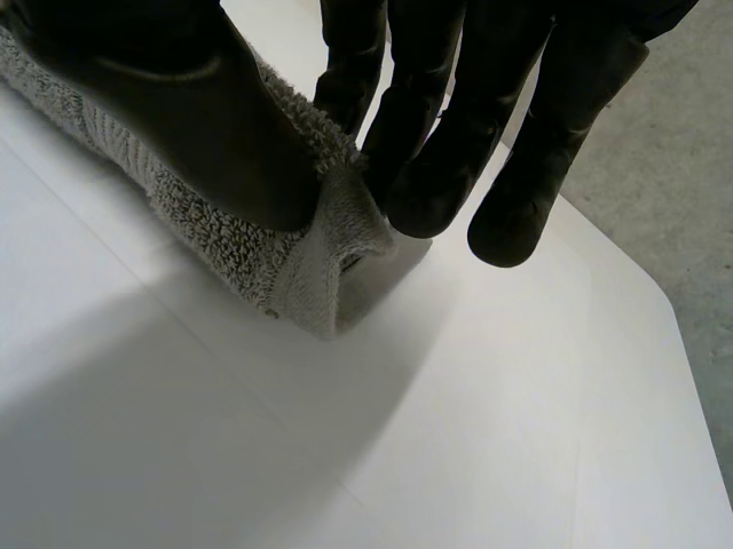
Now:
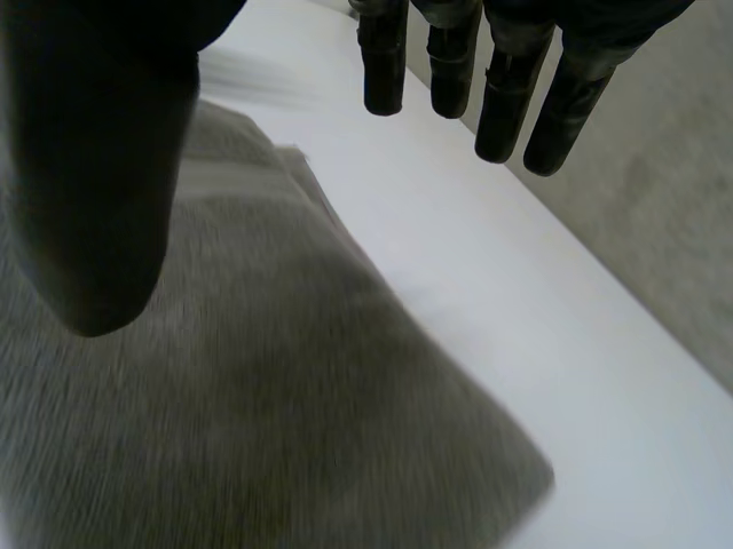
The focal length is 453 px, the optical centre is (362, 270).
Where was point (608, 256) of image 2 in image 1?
out of view
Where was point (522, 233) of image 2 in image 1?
out of view
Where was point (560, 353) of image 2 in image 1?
[275, 19]
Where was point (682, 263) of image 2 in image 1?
out of view
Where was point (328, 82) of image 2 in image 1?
out of view
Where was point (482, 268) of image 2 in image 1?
out of view
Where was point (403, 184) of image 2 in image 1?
out of view
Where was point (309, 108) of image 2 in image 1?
out of view
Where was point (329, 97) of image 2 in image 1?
out of view
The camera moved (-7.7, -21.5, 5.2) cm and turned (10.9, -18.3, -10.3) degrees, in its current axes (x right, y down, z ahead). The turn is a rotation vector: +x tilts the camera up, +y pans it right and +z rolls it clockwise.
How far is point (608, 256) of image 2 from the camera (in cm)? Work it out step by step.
Same point in image 1: out of view, so can't triangulate
Depth by eye: about 58.5 cm
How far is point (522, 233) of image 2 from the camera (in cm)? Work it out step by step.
Same point in image 1: out of view, so can't triangulate
Depth by eye: about 52.2 cm
